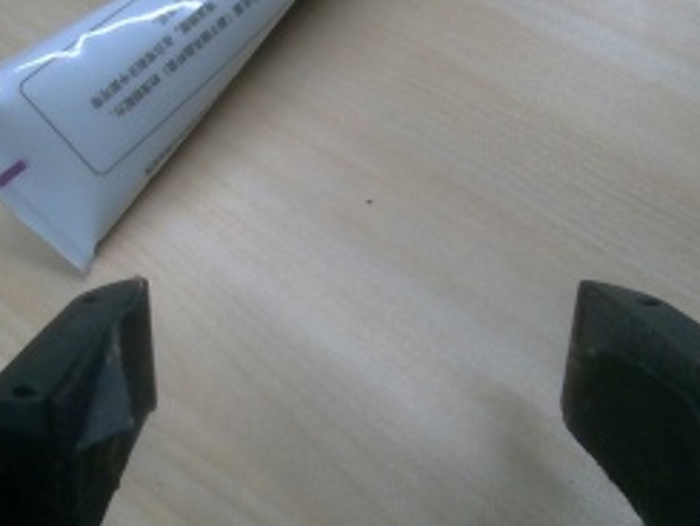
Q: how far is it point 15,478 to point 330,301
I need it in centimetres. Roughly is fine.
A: 8 cm
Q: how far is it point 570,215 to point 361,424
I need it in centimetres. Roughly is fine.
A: 7 cm
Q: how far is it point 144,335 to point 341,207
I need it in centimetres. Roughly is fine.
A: 7 cm
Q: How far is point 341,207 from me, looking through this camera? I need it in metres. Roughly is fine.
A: 0.15 m
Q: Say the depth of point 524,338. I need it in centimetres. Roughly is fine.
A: 13 cm
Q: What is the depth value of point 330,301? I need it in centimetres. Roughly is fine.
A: 14 cm
